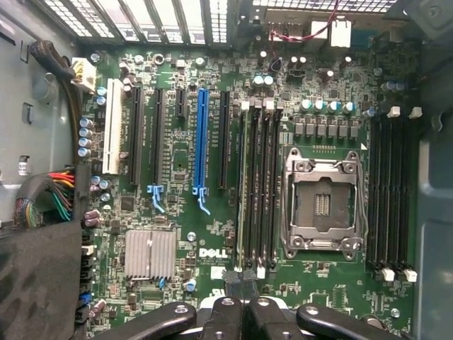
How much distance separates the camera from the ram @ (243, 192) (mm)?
About 258 mm
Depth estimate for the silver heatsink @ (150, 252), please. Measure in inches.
About 10.1 in
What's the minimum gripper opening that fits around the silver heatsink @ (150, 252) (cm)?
About 4.5 cm
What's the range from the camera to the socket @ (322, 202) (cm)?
About 26.3 cm
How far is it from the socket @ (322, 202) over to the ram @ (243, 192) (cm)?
About 7.6 cm
